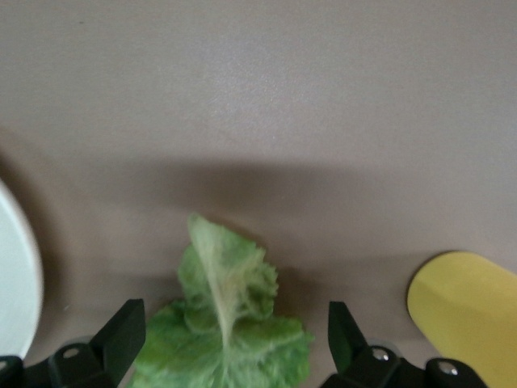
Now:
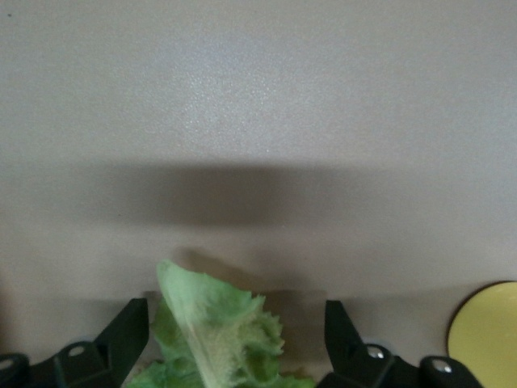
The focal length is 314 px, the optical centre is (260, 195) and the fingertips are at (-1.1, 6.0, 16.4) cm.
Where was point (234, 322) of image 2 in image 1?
[241, 265]
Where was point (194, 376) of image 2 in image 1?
[207, 309]
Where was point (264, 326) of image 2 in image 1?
[264, 273]
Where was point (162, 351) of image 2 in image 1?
[184, 289]
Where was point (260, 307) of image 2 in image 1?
[261, 258]
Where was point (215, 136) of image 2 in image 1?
[233, 123]
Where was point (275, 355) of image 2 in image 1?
[270, 296]
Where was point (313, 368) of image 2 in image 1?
[300, 312]
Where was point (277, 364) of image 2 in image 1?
[272, 303]
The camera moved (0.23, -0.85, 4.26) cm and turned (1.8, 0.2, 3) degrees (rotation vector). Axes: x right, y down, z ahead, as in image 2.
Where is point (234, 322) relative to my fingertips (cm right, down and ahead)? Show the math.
Same point in image 1: (241, 265)
Lens distortion: small
With the camera's turn undone = (241, 265) rotated by (-1.8, -0.2, -3) degrees = (244, 276)
Shift in y = 276 - 322 = -46 px
Pixels from centre = 276 - 195 = 81 px
Depth = (focal length * move down - pixels from centre * move ahead) / shift = (314 * (-0.85) - 81 * 4.26) / (-46) = (-266.9 - 345.06) / (-46) = -611.96 / (-46) = 13.3 cm
Right of the camera = (x - centre x) * depth / focal length = (234 - 260) * 13.3 / 314 = -1.1 cm
Down from the camera = (y - centre y) * depth / focal length = (322 - 195) * 13.3 / 314 = 5.4 cm
Offset = (right, down, depth) - fingertips = (-1.1, 5.4, 13.3) - (-1.1, 6.0, 16.4) = (0.0, -0.6, -3.1) cm
Is that point where the fingertips would close? maybe
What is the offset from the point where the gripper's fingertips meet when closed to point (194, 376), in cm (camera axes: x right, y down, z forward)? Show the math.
Same point in image 1: (207, 309)
Lens distortion: small
With the camera's turn undone = (207, 309) rotated by (-1.8, -0.2, -3) degrees = (212, 323)
Shift in y = 323 - 376 = -53 px
Pixels from centre = 323 - 195 = 128 px
Depth = (focal length * move down - pixels from centre * move ahead) / shift = (314 * (-0.85) - 128 * 4.26) / (-53) = (-266.9 - 545.28) / (-53) = -812.18 / (-53) = 15.3 cm
Right of the camera = (x - centre x) * depth / focal length = (194 - 260) * 15.3 / 314 = -3.2 cm
Down from the camera = (y - centre y) * depth / focal length = (376 - 195) * 15.3 / 314 = 8.8 cm
Offset = (right, down, depth) - fingertips = (-3.2, 8.8, 15.3) - (-1.1, 6.0, 16.4) = (-2.1, 2.8, -1.1) cm
Is that point where the fingertips would close? no
